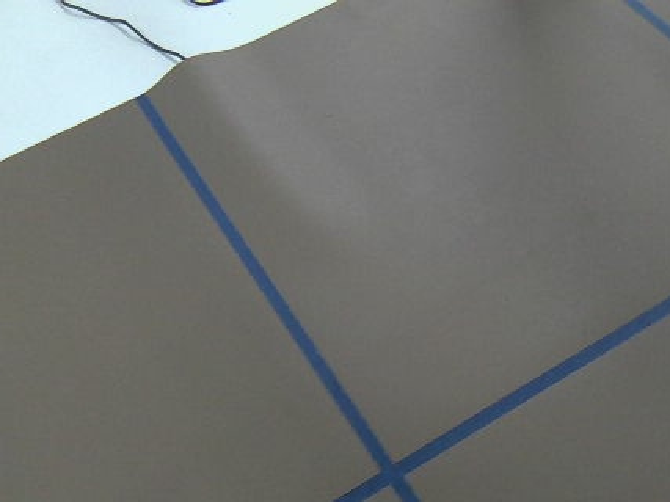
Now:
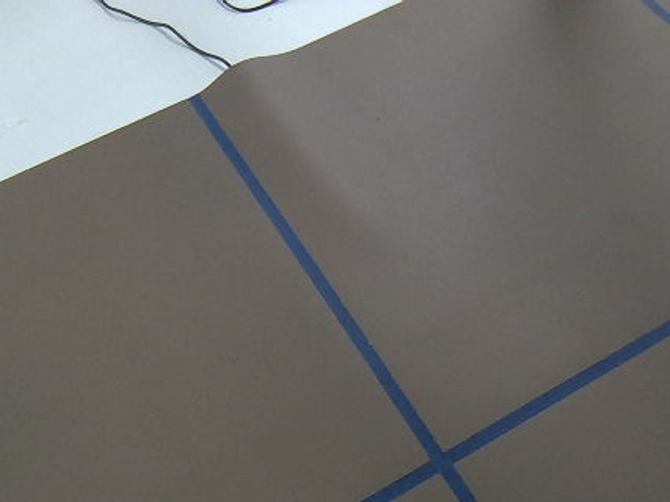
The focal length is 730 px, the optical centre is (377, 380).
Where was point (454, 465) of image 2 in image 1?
[405, 476]
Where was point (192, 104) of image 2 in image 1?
[139, 104]
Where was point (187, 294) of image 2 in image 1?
[132, 302]
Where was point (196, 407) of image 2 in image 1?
[140, 420]
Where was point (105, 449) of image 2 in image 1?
[45, 467]
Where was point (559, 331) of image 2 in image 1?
[516, 334]
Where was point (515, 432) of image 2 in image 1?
[469, 440]
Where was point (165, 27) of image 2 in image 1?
[122, 23]
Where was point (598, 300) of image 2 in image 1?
[556, 300]
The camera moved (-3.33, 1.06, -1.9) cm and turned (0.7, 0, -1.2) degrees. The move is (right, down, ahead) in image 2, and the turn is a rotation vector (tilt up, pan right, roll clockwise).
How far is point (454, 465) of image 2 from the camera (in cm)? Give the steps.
In image 1: (405, 476)
Lens distortion: small
Without the rotation = (405, 476) rotated by (-0.7, 0, 1.2) degrees = (403, 486)
Disparity in x = 403 − 454 = -51 px
Pixels from centre = 403 − 377 = 26 px
Depth = (focal length × move right − pixels from centre × move ahead) ÷ disparity = (730 × (-3.33) − 26 × (-1.9)) ÷ (-51) = (-2430.9 − (-49.4)) ÷ (-51) = -2381.5 ÷ (-51) = 46.7 cm
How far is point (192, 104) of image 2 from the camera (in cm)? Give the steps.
In image 1: (139, 104)
Lens distortion: small
Without the rotation = (139, 104) rotated by (-0.7, 0, 1.2) degrees = (146, 109)
Disparity in x = 146 − 192 = -46 px
Pixels from centre = 146 − 377 = -231 px
Depth = (focal length × move right − pixels from centre × move ahead) ÷ disparity = (730 × (-3.33) − (-231) × (-1.9)) ÷ (-46) = (-2430.9 − 438.9) ÷ (-46) = -2869.8 ÷ (-46) = 62.4 cm
